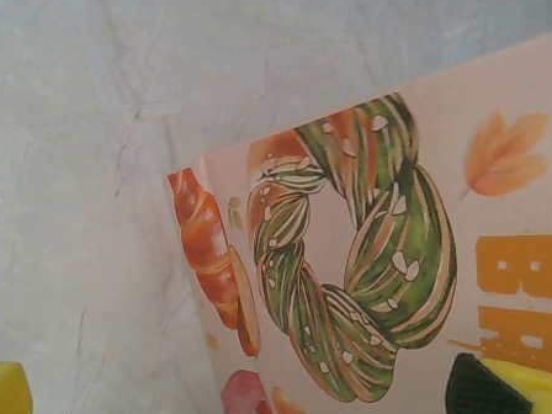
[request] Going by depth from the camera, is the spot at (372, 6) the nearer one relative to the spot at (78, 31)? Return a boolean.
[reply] false
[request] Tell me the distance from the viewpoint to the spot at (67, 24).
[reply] 27.2 centimetres
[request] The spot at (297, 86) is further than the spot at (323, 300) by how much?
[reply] 18.1 centimetres
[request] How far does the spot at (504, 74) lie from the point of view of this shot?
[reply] 12.3 centimetres
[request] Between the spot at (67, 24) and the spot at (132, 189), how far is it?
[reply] 10.4 centimetres
